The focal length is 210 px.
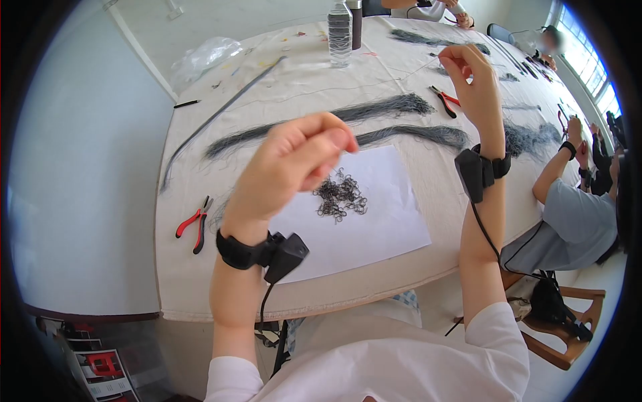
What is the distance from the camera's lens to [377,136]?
0.400 m

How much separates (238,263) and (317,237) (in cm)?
17.0

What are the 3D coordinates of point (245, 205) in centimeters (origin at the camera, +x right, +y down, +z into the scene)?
(-6.3, 0.3, 16.4)

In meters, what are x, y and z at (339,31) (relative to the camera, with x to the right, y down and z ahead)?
(0.048, -0.427, 0.377)

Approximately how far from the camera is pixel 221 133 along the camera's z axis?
0.434 meters

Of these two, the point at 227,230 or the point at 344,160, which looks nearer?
the point at 227,230

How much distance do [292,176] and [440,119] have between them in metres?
0.433

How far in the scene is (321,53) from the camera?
0.518m

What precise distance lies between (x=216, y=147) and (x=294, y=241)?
325mm

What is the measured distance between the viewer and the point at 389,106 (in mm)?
418

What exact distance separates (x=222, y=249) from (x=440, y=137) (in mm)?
457

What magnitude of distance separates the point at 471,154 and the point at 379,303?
14.77 inches

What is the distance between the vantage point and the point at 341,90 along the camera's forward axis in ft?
1.466

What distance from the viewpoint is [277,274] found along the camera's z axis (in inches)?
8.99

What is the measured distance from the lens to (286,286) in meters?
0.325

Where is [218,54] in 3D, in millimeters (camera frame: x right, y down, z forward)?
(-351, -505, 498)

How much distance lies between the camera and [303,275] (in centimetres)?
32.3

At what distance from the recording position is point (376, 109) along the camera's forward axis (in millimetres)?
417

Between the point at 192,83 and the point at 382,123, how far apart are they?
2.130 ft
